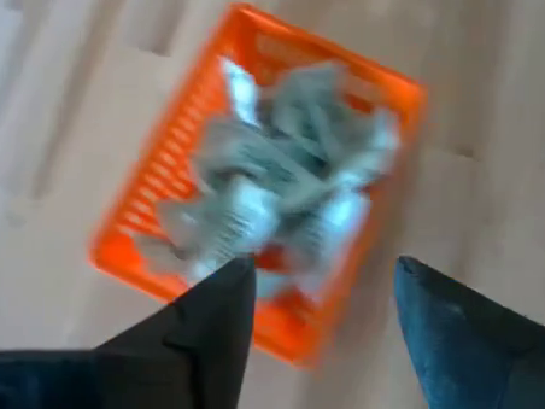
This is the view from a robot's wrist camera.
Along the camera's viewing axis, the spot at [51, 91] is 25.9 cm out.
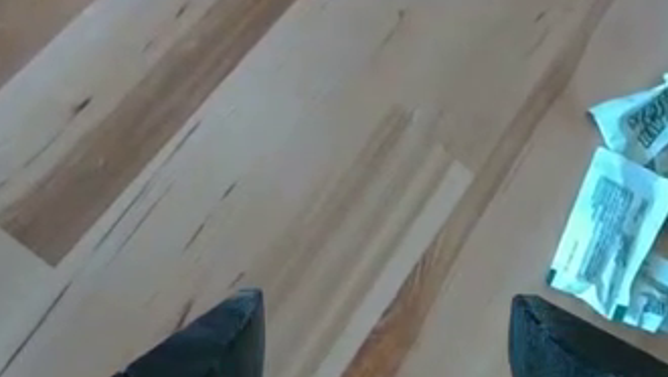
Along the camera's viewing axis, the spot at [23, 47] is 19.0 cm out.
